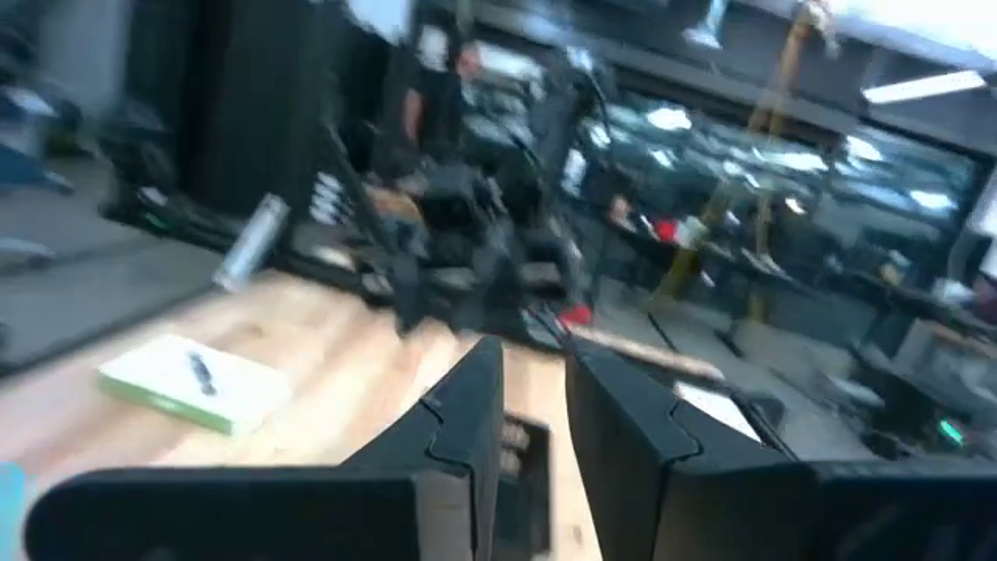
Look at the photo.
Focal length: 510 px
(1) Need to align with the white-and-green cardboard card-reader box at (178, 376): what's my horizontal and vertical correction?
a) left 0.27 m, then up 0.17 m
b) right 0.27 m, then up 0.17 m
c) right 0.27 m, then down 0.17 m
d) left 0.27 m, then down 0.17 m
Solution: d)
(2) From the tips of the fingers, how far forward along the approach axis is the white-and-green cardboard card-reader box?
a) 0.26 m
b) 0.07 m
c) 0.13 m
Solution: a)
